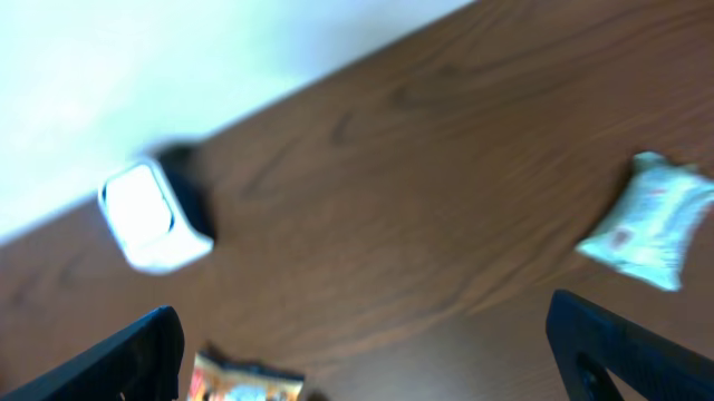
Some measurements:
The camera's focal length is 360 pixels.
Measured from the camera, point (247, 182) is 48.6 centimeters away.
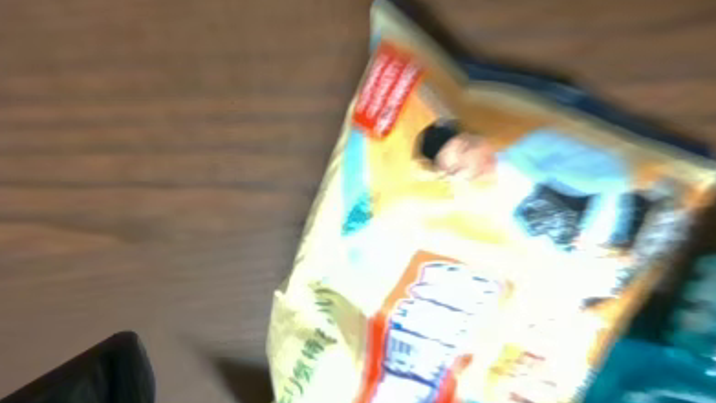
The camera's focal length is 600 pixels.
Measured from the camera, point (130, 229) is 24.9 centimeters away.
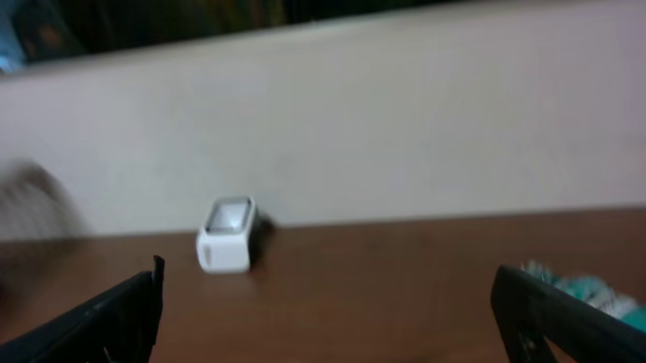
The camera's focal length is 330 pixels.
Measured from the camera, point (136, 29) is 65.0 centimeters away.
